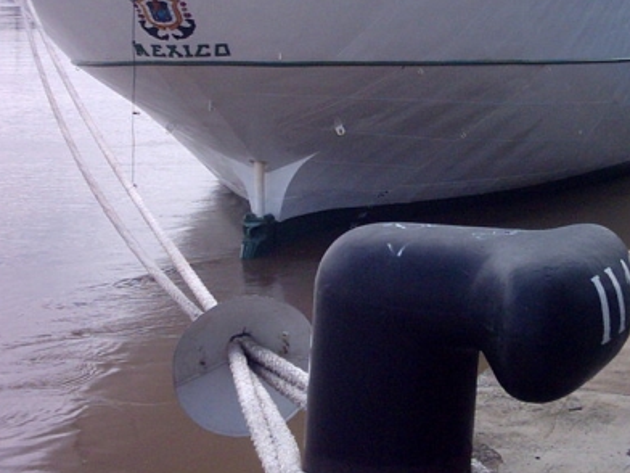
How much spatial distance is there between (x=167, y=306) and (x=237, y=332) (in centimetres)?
648

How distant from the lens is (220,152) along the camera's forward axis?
12195 millimetres

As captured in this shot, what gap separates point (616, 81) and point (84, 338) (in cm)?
743

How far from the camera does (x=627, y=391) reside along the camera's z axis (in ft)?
15.9

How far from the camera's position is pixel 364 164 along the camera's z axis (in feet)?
40.4

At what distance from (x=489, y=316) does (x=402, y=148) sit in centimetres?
942

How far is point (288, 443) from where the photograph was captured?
3.44 metres

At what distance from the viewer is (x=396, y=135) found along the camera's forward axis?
12017 mm

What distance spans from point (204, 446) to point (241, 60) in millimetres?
4479

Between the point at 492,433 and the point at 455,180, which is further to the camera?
the point at 455,180

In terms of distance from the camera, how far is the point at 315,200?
40.5 ft

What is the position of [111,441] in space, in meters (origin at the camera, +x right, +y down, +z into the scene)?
(-1.14, 1.15, 7.42)

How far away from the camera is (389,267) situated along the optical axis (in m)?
3.07

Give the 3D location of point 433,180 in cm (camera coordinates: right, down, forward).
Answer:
(117, -55, 1289)

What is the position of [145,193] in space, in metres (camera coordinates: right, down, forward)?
(-2.04, -0.51, 15.75)

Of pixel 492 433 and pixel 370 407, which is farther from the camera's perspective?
pixel 492 433

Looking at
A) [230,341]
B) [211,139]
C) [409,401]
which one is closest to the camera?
[409,401]

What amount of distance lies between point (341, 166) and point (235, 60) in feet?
6.14

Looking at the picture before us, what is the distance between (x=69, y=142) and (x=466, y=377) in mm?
5127

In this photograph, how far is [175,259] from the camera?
211 inches

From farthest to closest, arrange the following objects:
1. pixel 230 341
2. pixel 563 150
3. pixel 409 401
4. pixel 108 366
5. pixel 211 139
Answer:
pixel 563 150 > pixel 211 139 > pixel 108 366 > pixel 230 341 > pixel 409 401

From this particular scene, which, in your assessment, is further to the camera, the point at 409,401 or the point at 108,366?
the point at 108,366

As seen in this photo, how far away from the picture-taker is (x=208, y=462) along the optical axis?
692 centimetres
